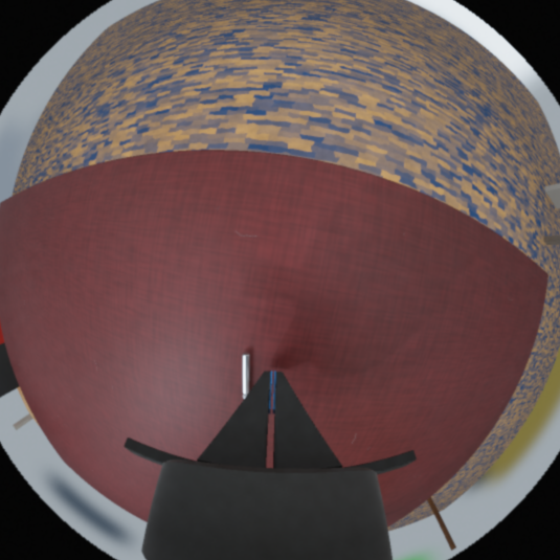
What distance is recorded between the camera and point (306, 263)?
4.22 inches

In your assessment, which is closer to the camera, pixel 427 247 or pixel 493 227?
pixel 427 247

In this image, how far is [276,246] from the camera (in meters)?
0.107

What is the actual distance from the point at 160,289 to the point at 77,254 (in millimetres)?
107

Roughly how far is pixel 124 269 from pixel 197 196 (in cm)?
7.4

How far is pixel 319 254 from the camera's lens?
0.349ft

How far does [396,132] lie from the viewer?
0.692 meters

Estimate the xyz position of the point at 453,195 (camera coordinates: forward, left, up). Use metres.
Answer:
(0.707, -0.892, 0.435)

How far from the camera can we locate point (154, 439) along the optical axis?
13.1 cm

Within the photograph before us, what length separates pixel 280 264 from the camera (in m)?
0.108

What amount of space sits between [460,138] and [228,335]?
1.518m

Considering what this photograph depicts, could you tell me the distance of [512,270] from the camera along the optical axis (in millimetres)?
98

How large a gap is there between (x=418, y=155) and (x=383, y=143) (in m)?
0.198

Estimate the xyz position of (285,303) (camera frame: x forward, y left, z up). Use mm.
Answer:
(110, -3, -13)

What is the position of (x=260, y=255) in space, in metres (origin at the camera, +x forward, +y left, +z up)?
(0.108, 0.011, 0.013)

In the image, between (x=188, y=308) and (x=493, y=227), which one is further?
(x=493, y=227)

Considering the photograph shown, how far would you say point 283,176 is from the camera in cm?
10.3

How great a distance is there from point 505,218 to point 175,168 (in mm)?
1674

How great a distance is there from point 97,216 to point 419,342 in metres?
0.256

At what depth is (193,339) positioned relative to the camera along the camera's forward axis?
0.115 meters
